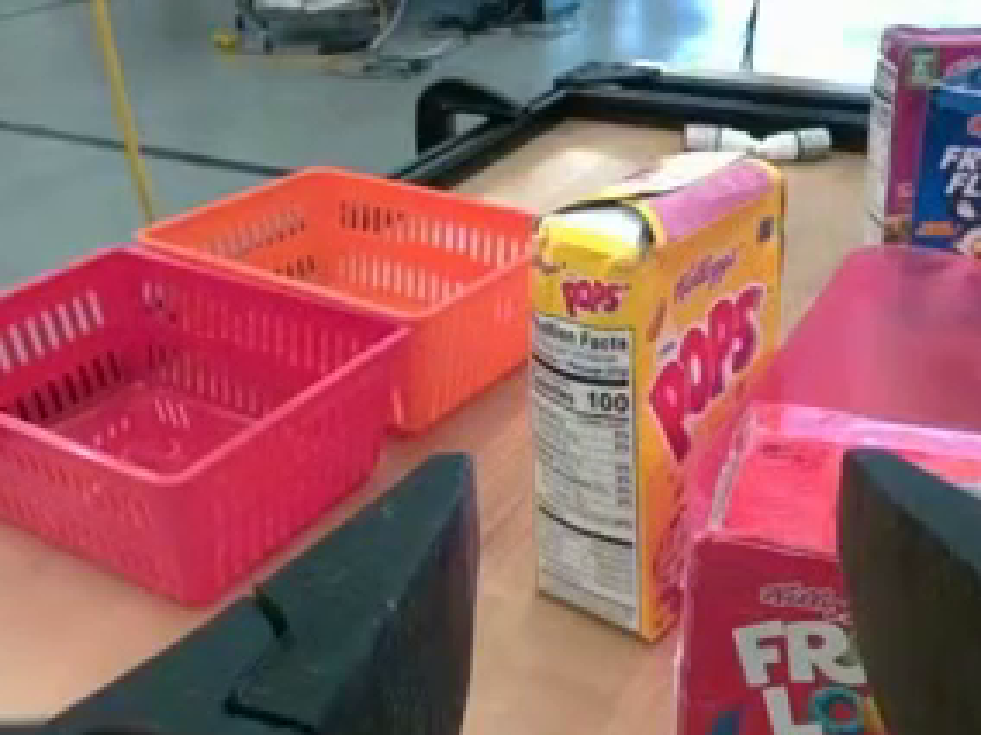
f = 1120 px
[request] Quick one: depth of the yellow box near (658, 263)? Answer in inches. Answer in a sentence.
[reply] Measured from the camera, the yellow box near (658, 263) is 10.9 inches away.
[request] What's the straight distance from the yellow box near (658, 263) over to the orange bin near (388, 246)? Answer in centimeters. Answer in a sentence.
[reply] The direct distance between the yellow box near (658, 263) and the orange bin near (388, 246) works out to 25.7 centimeters.
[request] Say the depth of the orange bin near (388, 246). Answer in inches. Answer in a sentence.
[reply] The distance between the lens and the orange bin near (388, 246) is 20.2 inches.
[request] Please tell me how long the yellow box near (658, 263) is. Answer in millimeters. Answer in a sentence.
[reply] End to end, the yellow box near (658, 263) spans about 131 millimeters.
